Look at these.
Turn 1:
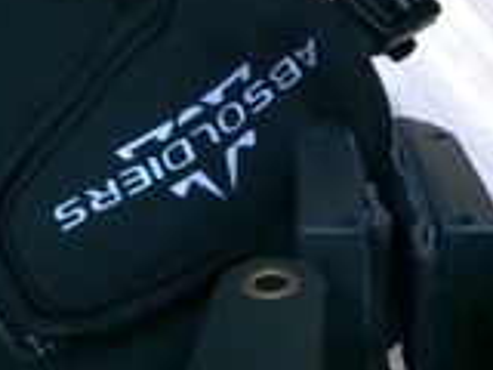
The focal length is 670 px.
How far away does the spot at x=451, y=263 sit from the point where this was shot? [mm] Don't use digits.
seventy-five millimetres
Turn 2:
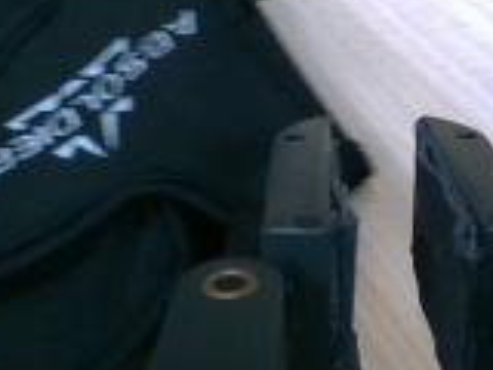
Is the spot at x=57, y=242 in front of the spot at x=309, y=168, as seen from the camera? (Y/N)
N
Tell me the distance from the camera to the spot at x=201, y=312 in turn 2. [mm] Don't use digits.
sixty-seven millimetres
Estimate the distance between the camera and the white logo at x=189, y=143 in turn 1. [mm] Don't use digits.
one hundred three millimetres
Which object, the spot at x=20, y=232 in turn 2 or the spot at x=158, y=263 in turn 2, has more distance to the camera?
the spot at x=20, y=232 in turn 2
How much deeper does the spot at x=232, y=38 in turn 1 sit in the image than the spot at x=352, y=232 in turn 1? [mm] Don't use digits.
thirty-two millimetres
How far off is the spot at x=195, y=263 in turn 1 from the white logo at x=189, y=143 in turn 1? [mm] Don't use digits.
eighteen millimetres
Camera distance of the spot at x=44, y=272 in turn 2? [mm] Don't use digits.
one hundred nine millimetres
